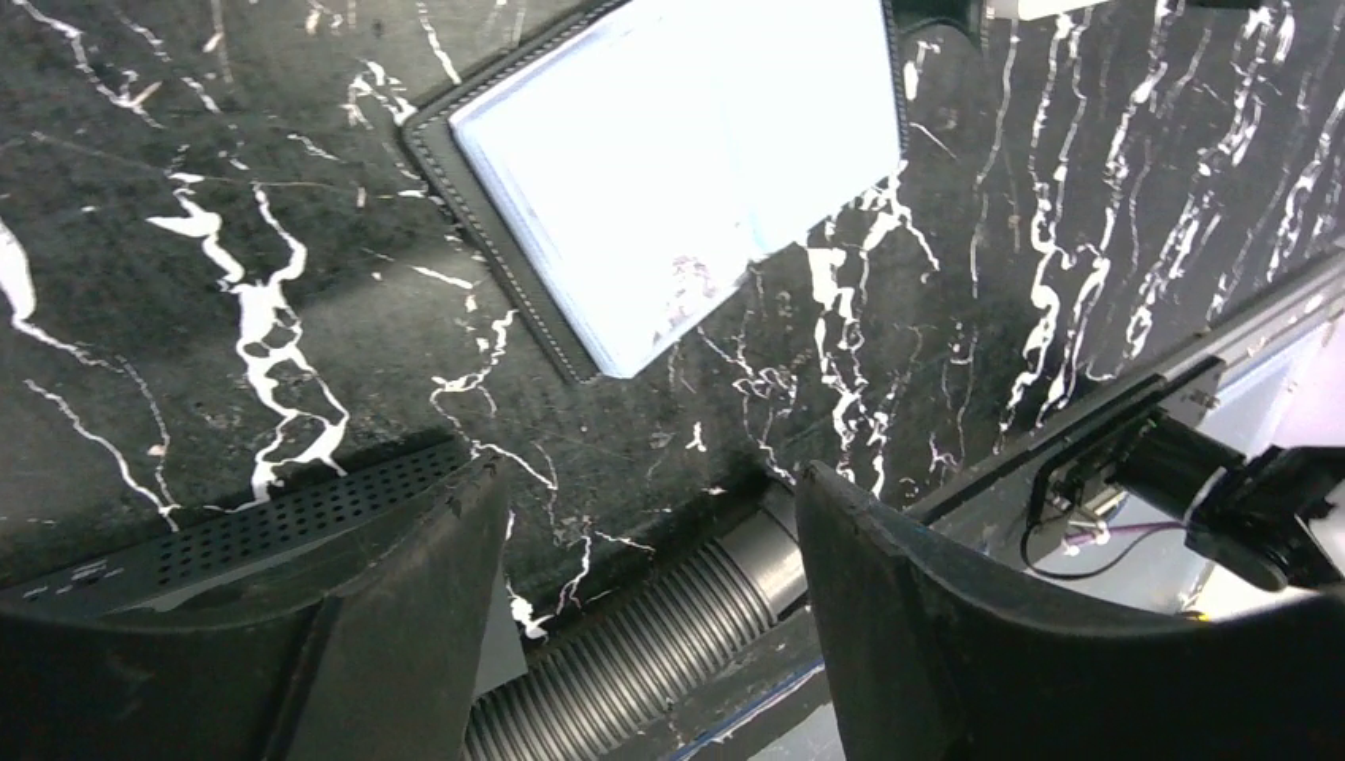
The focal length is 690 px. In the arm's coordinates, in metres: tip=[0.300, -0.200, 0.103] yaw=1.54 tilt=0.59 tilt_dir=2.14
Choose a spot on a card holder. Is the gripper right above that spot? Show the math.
Card holder: at (777, 157)
Spot straight below the gripper: (515, 312)
Error right in the image ~ 0.092 m
Error up in the image ~ 0.039 m
Image right, in the arm's axes = (cos(yaw), sin(yaw)) = (cos(1.54), sin(1.54)) = (0.031, 1.000)
Image up, in the arm's axes = (-sin(yaw), cos(yaw)) = (-1.000, 0.031)
Move = error right * image right + error up * image up = 0.092 * (0.031, 1.000) + 0.039 * (-1.000, 0.031) = (-0.036, 0.093) m
Target = tip + move = (0.300, -0.200) + (-0.036, 0.093) = (0.264, -0.107) m
Distance to move = sqrt((-0.036)**2 + 0.093**2) = 0.100 m
Lined up (within 0.02 m)? 0.100 >= 0.02, so no
